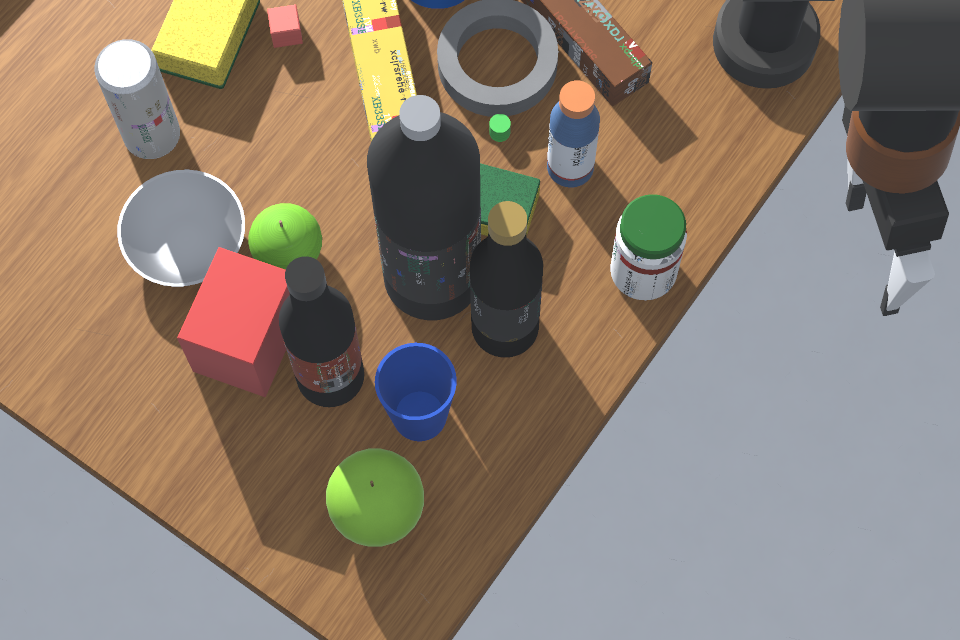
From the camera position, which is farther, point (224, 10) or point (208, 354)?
point (224, 10)

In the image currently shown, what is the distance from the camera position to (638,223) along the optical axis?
4.878 ft

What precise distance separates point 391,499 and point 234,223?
12.34 inches

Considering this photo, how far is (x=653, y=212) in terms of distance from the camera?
1490 mm

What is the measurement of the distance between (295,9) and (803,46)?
1.551 feet

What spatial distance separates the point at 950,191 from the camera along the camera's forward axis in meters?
2.635

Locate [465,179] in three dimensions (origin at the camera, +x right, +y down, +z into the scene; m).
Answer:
(-0.011, -0.108, 1.353)

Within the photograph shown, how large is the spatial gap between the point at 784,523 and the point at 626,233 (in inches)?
42.40

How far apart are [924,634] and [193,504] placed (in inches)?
49.47

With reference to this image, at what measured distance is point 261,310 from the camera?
148.2cm

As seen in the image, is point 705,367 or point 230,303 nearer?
point 230,303

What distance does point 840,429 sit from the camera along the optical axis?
8.213 ft

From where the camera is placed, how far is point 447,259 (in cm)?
144.9

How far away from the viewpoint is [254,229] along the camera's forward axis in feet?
5.080

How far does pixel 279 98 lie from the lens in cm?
165.1

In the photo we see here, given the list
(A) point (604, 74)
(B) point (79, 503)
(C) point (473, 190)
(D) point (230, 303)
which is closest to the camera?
(C) point (473, 190)

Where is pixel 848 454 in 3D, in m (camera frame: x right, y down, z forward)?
(0.519, 0.190, 2.490)
